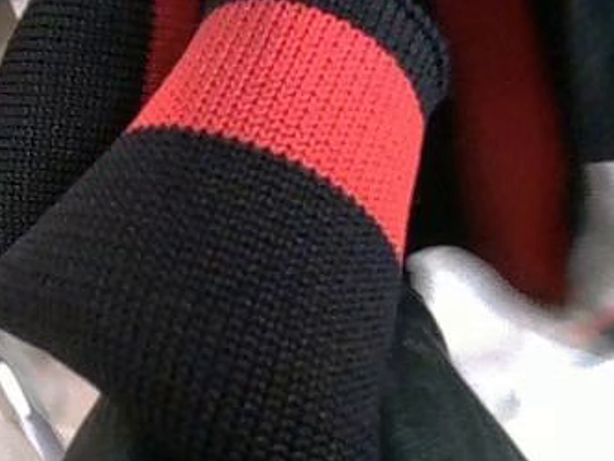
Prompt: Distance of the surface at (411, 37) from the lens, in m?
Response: 0.070

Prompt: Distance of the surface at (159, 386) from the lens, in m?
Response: 0.054

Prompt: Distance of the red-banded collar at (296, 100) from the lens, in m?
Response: 0.061

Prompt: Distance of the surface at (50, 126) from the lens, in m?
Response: 0.085

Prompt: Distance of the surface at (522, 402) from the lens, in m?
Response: 0.835

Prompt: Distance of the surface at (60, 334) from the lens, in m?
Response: 0.060

